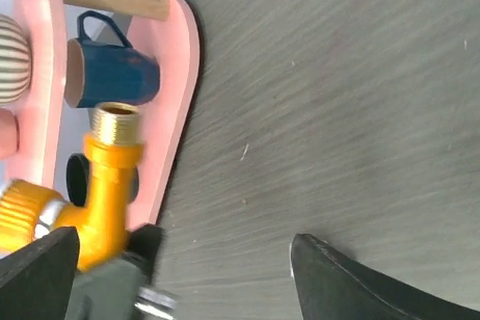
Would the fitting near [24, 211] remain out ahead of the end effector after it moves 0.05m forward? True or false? False
